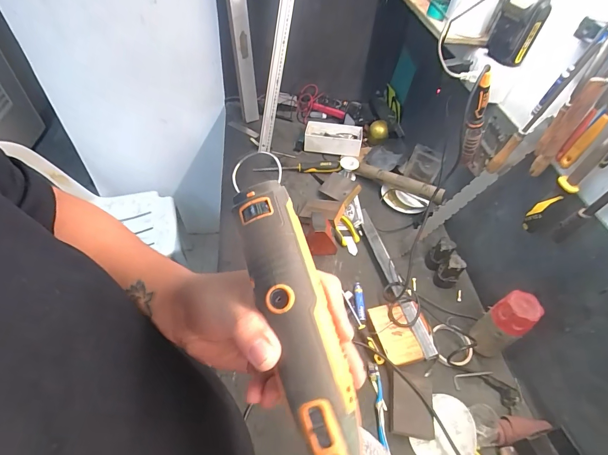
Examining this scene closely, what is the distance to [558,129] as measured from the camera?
0.507 metres

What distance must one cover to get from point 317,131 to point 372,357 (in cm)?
71.0

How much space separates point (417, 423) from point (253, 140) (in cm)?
86.6

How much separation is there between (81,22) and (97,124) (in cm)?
32.8

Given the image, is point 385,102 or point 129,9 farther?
point 385,102

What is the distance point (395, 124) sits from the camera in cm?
116.1

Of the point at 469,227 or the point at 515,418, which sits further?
the point at 469,227

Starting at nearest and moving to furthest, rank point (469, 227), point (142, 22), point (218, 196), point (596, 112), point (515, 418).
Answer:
point (596, 112), point (515, 418), point (469, 227), point (142, 22), point (218, 196)

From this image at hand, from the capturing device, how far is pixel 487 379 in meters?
0.651

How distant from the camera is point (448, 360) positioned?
63.9 cm

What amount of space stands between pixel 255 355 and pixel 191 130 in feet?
4.134

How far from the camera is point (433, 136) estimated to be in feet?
3.077

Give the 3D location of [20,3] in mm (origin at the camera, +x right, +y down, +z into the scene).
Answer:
(-796, -629, 939)

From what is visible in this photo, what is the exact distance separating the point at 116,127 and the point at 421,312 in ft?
4.005

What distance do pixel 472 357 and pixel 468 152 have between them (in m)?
0.428

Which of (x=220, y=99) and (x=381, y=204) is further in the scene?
(x=220, y=99)

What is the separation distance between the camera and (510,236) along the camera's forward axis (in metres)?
0.668

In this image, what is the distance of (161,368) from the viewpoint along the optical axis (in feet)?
0.915

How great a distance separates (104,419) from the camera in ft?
0.695

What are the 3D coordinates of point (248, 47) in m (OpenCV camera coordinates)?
(-0.163, -0.533, 0.984)

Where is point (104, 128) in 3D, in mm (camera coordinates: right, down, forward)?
(-738, -365, 1232)

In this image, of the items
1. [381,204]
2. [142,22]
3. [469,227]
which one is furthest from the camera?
[142,22]

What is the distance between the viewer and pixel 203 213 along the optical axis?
1509 mm
